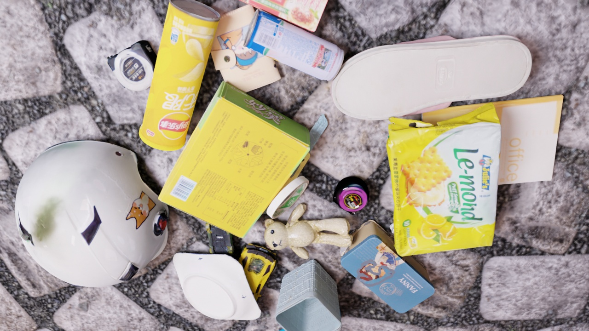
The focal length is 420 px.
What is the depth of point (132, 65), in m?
0.619
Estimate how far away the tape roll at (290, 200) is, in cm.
69.1
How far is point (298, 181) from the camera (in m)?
0.696
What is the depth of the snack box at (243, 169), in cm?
66.4
